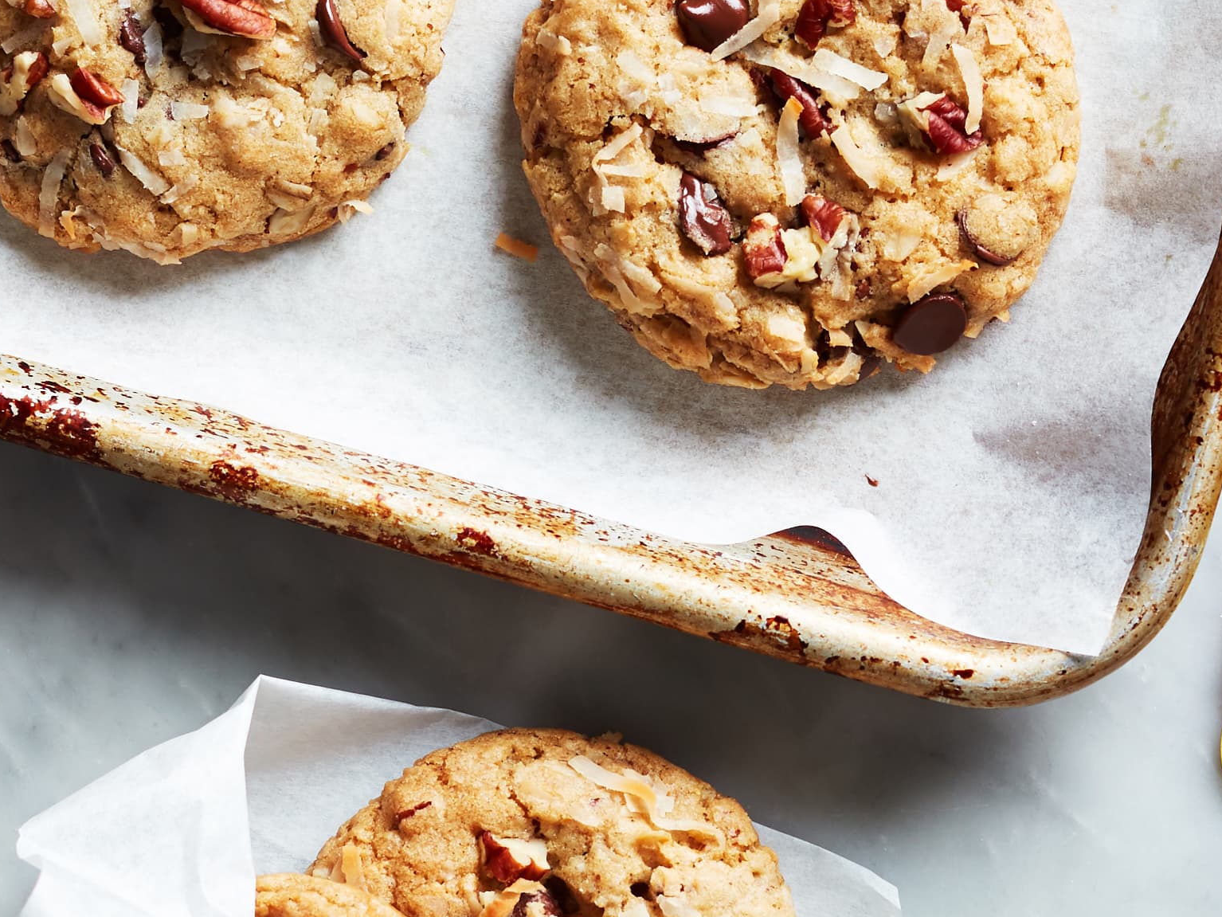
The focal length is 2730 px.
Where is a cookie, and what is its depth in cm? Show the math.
Pixel: (802, 115)
Edges: (520, 125), (1075, 106)
Size in pixels = √((1075 - 520)² + (125 - 106)²) = 555 px
True size ≈ 7.7 cm
Distance = focal length × true size / size in pixels = 2730 × 7.7 / 555 = 37.9 cm
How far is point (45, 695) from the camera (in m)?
0.40
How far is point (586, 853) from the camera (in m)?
0.38
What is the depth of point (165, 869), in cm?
37.0
